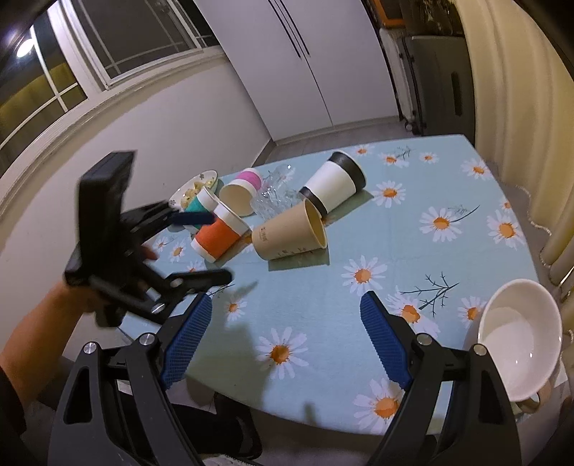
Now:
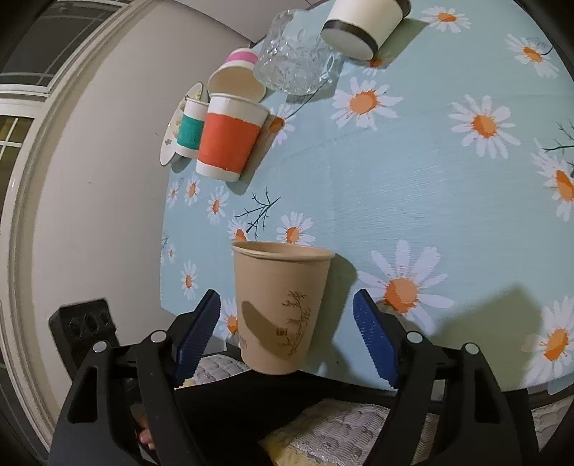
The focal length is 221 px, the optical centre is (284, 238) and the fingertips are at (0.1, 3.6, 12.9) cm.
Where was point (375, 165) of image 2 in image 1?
[291, 284]
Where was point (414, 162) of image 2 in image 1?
[312, 288]
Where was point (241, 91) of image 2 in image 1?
[238, 206]
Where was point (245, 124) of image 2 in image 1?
[231, 231]
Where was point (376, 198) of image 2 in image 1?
[285, 301]
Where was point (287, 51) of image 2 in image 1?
[273, 198]
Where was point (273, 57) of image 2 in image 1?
[264, 199]
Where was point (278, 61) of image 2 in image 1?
[266, 203]
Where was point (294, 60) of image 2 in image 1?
[275, 206]
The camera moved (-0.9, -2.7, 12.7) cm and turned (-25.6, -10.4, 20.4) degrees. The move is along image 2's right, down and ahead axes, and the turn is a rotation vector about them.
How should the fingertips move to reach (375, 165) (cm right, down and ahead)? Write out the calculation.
Match in image 1: (291, 284)
Lens distortion: too large to triangulate
Depth ≈ 14.5 cm
Right of the camera ≈ 6.6 cm
Down from the camera ≈ -5.3 cm
From the fingertips = (right, down, depth) - fingertips = (6.6, -5.3, 14.5) - (0.1, 3.6, 12.9) = (6.5, -8.9, 1.6) cm
Would closing now pinch that exact spot? no
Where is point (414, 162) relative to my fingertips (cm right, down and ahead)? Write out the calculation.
Match in image 1: (312, 288)
Lens distortion: too large to triangulate
Depth ≈ 12.5 cm
Right of the camera ≈ 8.9 cm
Down from the camera ≈ -5.2 cm
From the fingertips = (right, down, depth) - fingertips = (8.9, -5.2, 12.5) - (0.1, 3.6, 12.9) = (8.8, -8.8, -0.4) cm
Would closing now pinch that exact spot? no
